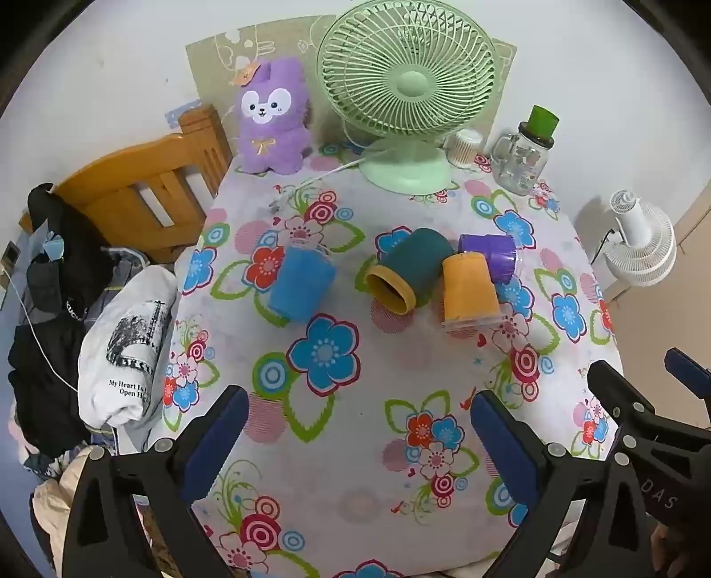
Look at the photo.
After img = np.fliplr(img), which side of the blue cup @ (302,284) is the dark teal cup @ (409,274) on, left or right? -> Left.
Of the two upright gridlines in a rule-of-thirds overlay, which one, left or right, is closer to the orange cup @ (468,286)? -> Right.
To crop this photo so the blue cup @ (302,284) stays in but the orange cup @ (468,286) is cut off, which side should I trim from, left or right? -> Right.
